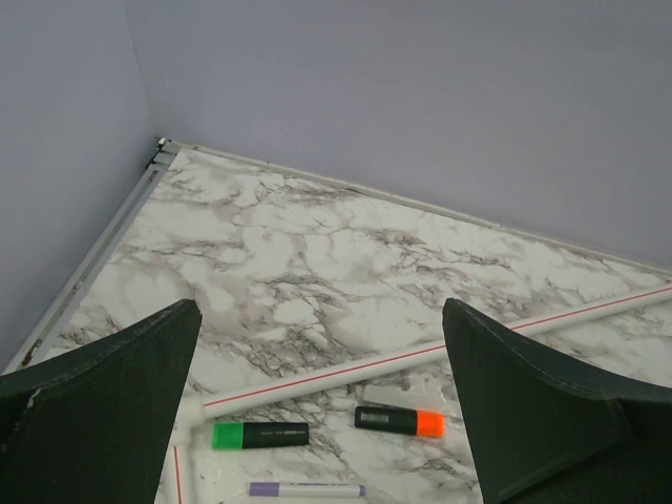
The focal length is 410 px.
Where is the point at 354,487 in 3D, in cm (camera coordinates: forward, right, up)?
(43.9, 1.6, -24.8)

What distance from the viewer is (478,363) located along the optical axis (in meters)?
0.112

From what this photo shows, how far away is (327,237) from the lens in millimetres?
637

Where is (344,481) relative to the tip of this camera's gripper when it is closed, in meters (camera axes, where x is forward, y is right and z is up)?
(0.299, 0.013, -0.227)

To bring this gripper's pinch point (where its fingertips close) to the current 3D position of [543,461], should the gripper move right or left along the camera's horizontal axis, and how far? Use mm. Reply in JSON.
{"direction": "right", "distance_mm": 45}

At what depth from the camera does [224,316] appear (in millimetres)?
536

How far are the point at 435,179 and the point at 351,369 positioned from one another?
35.0 cm

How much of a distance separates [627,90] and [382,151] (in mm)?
327

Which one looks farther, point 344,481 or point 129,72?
point 129,72

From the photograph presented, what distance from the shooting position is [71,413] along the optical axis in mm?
79

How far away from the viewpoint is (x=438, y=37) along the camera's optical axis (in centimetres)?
49.9

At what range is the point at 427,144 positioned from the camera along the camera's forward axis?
2.048ft

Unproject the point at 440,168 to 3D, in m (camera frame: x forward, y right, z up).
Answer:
(0.656, 0.161, 0.141)

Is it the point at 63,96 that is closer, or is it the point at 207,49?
the point at 63,96

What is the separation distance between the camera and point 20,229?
468 mm

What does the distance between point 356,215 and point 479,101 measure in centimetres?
24.7

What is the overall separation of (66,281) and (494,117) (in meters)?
0.632

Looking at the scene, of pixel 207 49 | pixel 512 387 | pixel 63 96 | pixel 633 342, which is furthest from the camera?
pixel 633 342

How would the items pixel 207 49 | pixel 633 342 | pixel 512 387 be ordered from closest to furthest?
pixel 512 387, pixel 207 49, pixel 633 342

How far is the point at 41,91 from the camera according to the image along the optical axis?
0.452 metres

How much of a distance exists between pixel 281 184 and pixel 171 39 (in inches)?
10.17

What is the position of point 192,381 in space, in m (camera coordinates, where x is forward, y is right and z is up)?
(0.482, -0.173, -0.147)

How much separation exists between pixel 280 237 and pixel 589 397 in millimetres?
577

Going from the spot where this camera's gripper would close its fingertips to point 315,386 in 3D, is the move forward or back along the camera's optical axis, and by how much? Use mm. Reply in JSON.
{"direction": "forward", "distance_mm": 329}

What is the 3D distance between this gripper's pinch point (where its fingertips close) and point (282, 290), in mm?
430

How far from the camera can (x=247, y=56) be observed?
57.0 centimetres

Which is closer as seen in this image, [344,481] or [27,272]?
[344,481]
